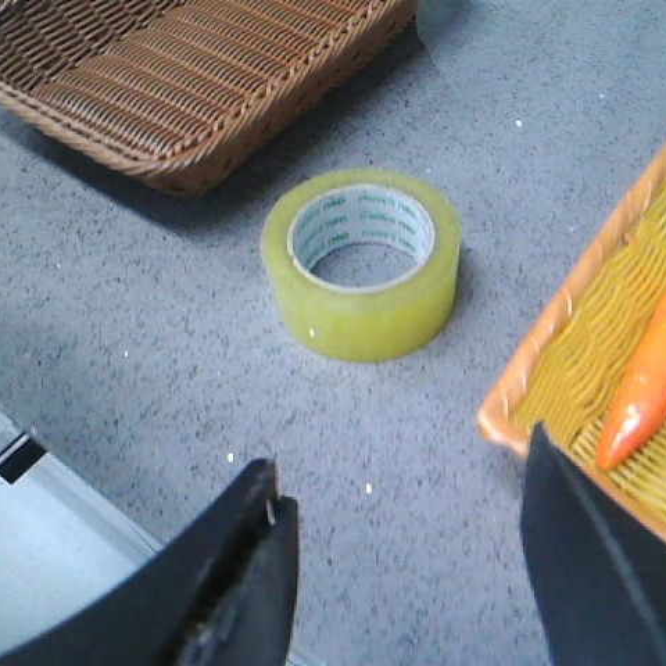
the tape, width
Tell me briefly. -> Something like 10.3cm.
